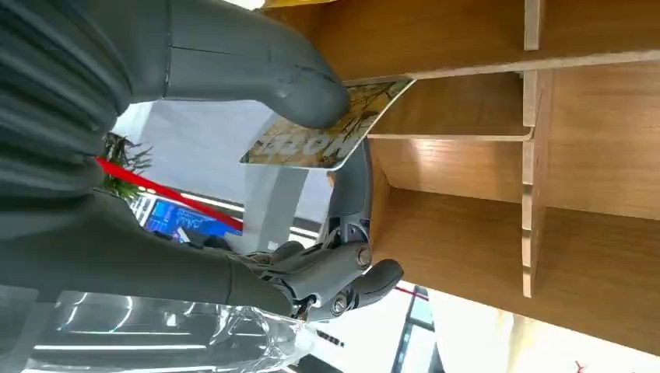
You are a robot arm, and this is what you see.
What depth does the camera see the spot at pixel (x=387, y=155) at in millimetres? about 234mm
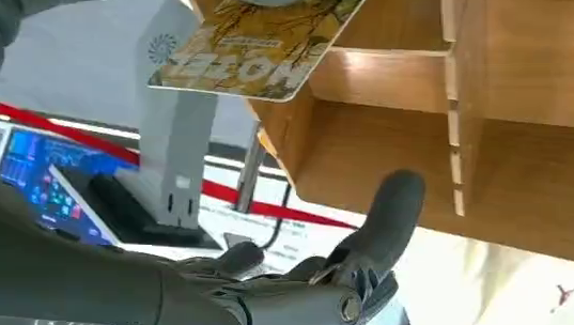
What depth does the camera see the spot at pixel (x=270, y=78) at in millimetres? about 128mm
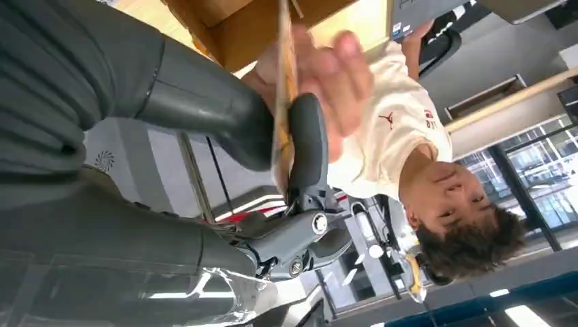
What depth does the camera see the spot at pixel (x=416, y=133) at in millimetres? about 692mm
